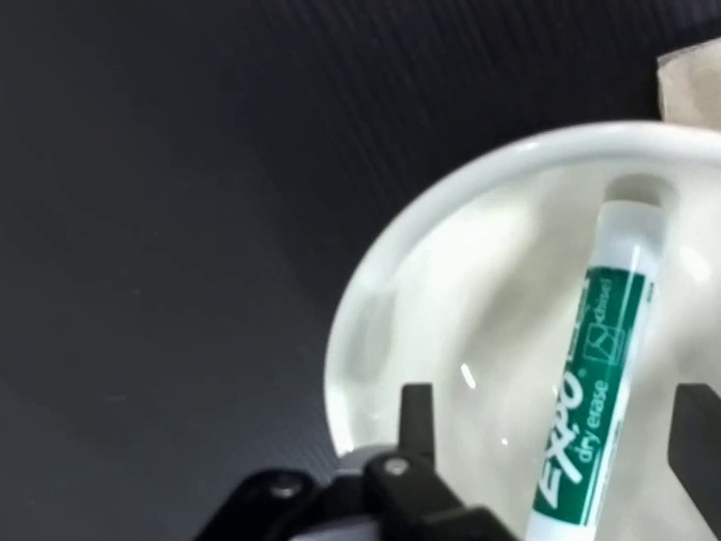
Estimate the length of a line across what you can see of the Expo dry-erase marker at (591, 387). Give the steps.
Actual span ≈ 1.6 cm
Opposite edges: (562, 381), (628, 396)
Span in the image = √((628 − 562)² + (396 − 381)²) = 68 px
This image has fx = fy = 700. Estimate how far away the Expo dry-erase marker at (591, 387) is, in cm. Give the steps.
Depth = focal length × actual span ÷ span in the image = 700 × 1.6 ÷ 68 = 16.5 cm
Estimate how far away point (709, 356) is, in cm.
20.0
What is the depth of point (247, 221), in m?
0.209
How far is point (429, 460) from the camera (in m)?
0.128
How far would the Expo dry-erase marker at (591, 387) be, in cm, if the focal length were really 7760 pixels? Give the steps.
Depth = focal length × actual span ÷ span in the image = 7760 × 1.6 ÷ 68 = 182.6 cm
